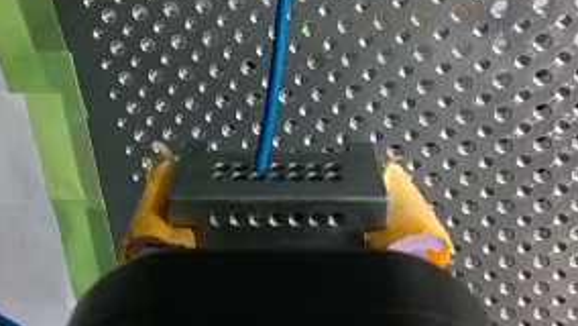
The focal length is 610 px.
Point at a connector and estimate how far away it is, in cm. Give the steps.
Pixel: (277, 182)
Edges: (169, 195), (385, 195)
Span in the image = 385 - 169 = 216 px
True span ≈ 4.0 cm
Distance from the camera = focal length × true span / span in the image = 610 × 4.0 / 216 = 11.3 cm
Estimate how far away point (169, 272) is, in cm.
8.3
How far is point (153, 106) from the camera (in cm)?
38.6
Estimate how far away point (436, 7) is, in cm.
32.6
